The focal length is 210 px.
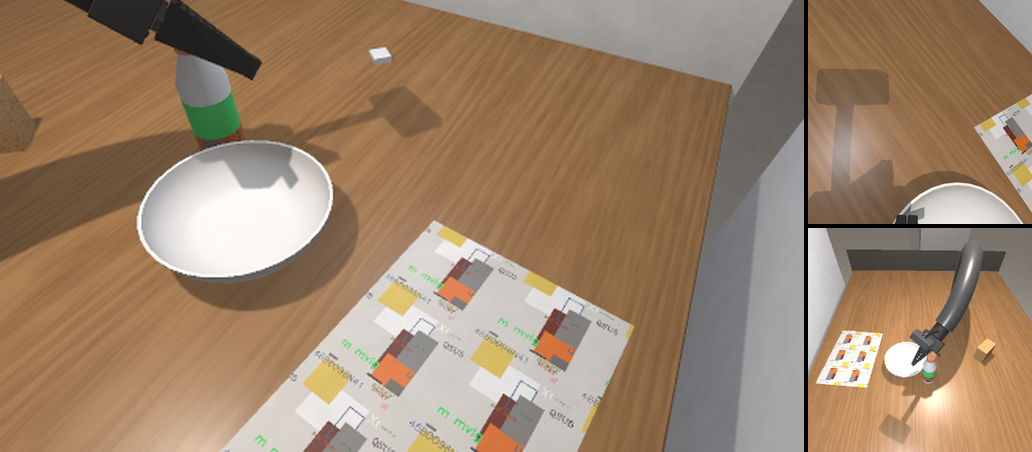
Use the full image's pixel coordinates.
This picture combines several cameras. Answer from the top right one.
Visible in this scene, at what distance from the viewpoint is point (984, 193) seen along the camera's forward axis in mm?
244

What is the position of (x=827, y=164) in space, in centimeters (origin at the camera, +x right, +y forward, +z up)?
(-11.2, 25.5, -6.4)

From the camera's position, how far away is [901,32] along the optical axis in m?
0.380

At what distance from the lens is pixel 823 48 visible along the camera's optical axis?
1.062 feet

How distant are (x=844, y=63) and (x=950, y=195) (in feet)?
0.797

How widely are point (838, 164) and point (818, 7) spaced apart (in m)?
0.271

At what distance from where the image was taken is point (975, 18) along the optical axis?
456 mm

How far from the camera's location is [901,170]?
274 mm

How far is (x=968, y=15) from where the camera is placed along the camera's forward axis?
45.3 centimetres

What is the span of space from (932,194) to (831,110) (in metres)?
0.172

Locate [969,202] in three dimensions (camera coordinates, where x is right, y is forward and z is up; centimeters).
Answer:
(6.2, 25.7, -11.3)

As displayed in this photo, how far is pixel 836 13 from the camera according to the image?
0.361 m

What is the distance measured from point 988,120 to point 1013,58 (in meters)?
0.174

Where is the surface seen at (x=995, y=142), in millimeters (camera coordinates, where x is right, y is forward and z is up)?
(120, 329, -48)

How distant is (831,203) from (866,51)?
22.9 centimetres

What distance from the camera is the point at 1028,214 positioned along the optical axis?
292mm

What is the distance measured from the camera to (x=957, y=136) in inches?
12.47
